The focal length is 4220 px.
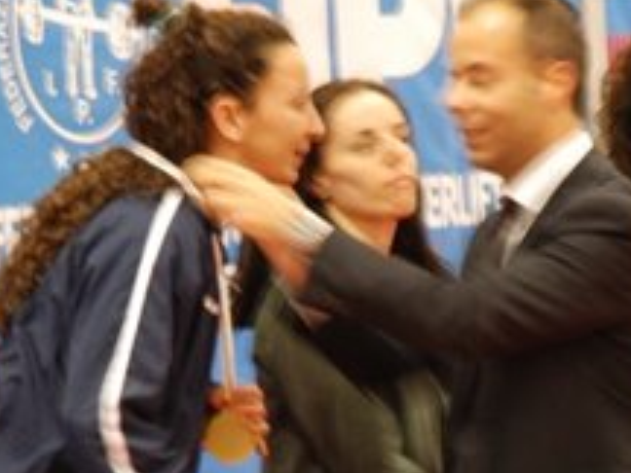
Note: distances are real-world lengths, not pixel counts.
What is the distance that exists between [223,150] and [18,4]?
1.29 m

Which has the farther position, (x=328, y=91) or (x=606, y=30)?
(x=606, y=30)

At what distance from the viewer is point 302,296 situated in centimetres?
564

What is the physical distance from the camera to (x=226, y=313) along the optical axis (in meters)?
6.28

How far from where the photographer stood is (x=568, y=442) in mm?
5508

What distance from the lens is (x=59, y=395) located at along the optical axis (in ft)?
19.8

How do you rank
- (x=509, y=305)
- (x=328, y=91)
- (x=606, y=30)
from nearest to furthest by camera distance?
(x=509, y=305) < (x=328, y=91) < (x=606, y=30)

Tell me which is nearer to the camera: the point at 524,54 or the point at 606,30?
the point at 524,54

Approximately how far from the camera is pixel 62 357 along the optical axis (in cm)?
606

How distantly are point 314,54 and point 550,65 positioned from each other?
2.55m

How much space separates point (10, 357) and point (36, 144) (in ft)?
4.59

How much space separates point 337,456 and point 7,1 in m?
1.50

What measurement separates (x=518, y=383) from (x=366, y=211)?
1.07 m

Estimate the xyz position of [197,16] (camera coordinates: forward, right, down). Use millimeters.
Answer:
(6286, -175, -327)

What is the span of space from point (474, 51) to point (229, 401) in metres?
1.02

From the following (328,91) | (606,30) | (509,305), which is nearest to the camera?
(509,305)

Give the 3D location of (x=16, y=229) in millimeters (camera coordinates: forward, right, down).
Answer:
(7474, -528, -13)

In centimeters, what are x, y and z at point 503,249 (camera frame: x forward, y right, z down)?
(569, 25, 2)

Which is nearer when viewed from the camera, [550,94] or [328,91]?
[550,94]

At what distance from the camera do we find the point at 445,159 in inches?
342

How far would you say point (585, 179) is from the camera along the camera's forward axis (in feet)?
18.4

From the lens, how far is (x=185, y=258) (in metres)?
6.00

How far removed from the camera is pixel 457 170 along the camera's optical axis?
344 inches
